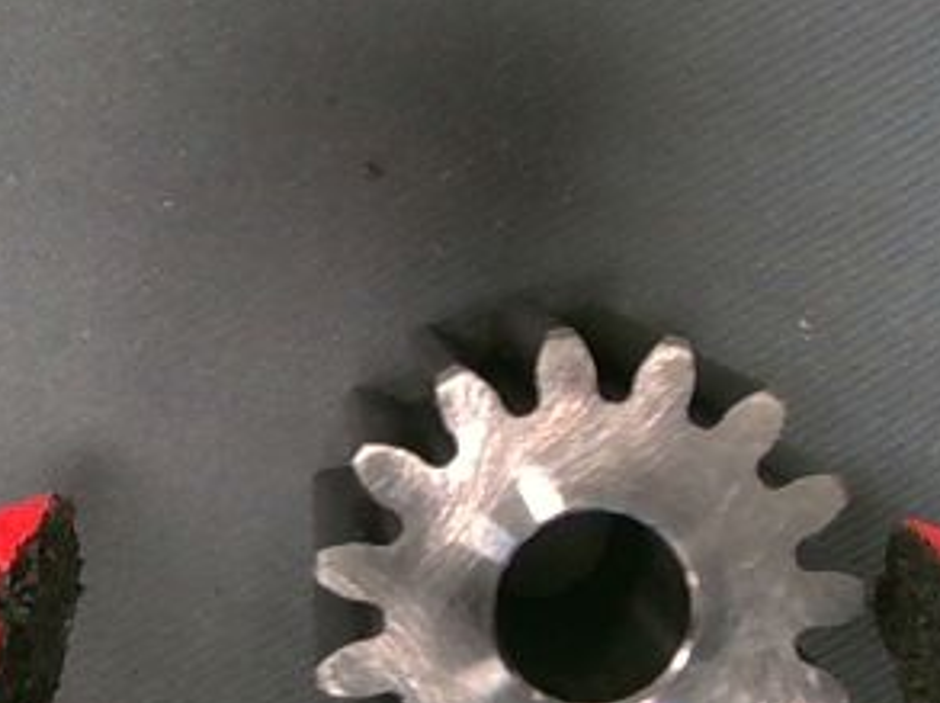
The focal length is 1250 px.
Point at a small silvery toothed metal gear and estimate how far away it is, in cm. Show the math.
Location: (595, 598)
Edge pixels: (318, 582), (816, 626)
Apparent size = sqrt((816 - 318)^2 + (626 - 582)^2) = 500 px
Real size: about 3.9 cm
Depth = focal length * real size / apparent size = 1250 * 3.9 / 500 = 9.8 cm
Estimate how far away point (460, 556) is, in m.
0.097
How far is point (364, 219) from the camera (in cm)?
11.0
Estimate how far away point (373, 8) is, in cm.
10.9
